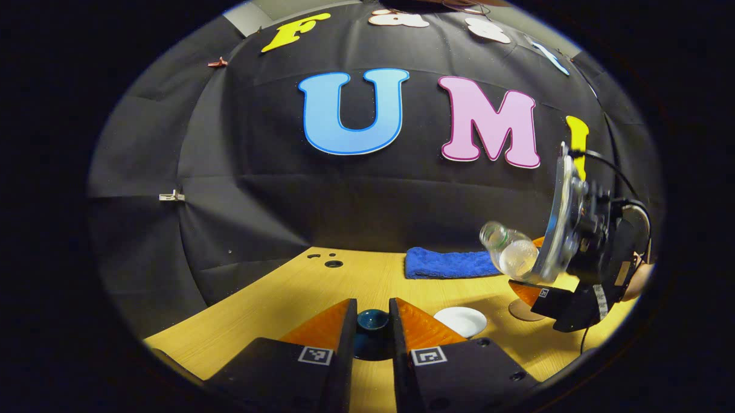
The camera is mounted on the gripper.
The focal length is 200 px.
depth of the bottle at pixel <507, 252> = 193 millimeters
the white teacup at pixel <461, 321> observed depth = 231 millimeters
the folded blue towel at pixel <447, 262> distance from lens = 511 millimeters
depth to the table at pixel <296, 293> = 362 millimeters
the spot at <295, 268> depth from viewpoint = 500 millimeters
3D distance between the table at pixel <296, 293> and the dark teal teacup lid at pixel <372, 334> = 322 millimeters
